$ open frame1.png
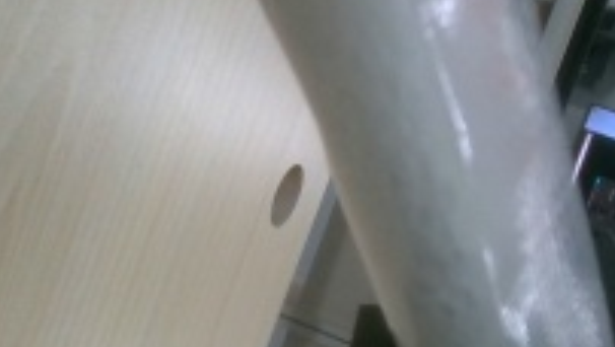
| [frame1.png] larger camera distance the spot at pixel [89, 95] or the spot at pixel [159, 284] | The spot at pixel [159, 284]. |
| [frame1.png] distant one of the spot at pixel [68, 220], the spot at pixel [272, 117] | The spot at pixel [272, 117]. |
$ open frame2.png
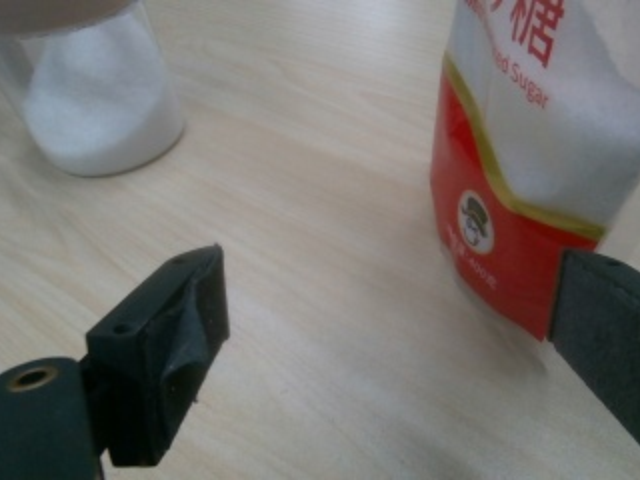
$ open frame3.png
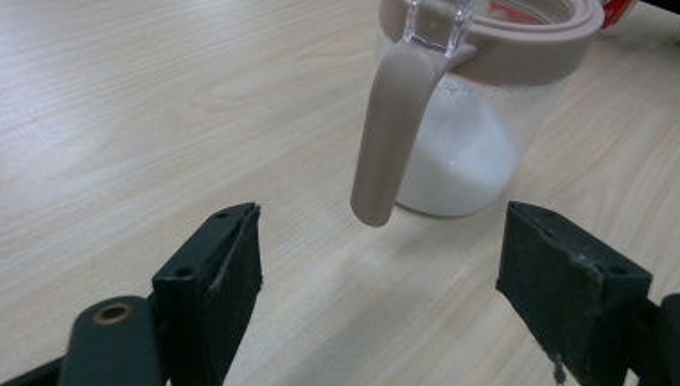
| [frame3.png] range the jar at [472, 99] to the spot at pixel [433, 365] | 97 millimetres. |
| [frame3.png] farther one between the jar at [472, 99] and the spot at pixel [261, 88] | The spot at pixel [261, 88]. |
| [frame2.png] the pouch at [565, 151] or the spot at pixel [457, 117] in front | The pouch at [565, 151]. |
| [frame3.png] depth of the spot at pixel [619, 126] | 252 millimetres. |
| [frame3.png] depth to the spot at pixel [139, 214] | 176 millimetres. |
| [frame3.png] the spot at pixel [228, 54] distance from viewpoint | 269 millimetres. |
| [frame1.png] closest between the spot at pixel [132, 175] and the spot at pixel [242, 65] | The spot at pixel [132, 175]. |
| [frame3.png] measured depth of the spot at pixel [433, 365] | 141 millimetres. |
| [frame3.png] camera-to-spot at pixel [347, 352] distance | 142 millimetres. |
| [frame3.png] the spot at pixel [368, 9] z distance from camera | 335 millimetres. |
